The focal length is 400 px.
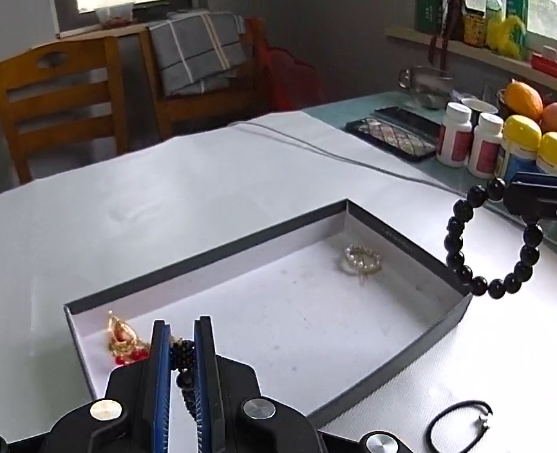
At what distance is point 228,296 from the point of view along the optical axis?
1.117 feet

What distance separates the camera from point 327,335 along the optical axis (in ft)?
1.015

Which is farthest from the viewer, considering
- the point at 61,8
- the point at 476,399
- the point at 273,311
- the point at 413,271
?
the point at 61,8

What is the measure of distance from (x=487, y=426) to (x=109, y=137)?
4.113ft

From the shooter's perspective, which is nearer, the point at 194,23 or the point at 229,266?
the point at 229,266

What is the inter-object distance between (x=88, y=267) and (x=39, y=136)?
35.69 inches

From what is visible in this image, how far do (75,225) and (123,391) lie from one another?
40.4 cm

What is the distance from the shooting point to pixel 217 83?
3.973 feet

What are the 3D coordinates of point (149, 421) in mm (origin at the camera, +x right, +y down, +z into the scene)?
(-23, 38, 68)

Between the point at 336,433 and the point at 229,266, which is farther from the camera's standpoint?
the point at 229,266

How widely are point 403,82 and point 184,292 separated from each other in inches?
28.96

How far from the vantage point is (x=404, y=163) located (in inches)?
22.78

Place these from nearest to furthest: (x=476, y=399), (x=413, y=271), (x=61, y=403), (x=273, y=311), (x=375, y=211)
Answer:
(x=61, y=403) < (x=476, y=399) < (x=273, y=311) < (x=413, y=271) < (x=375, y=211)

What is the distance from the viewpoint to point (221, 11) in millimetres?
1168

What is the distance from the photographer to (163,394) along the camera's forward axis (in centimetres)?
8.0

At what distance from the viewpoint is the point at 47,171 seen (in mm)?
1118

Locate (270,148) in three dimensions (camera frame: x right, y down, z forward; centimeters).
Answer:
(-1.0, -11.9, 60.4)

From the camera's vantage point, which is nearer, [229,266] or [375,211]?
[229,266]

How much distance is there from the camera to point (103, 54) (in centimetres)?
101.6

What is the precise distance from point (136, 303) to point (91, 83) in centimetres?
101.2

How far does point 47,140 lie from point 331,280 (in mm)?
1056

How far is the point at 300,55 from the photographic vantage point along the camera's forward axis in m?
1.389

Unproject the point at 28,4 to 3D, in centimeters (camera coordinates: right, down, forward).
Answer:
(-71.1, -69.6, 89.0)
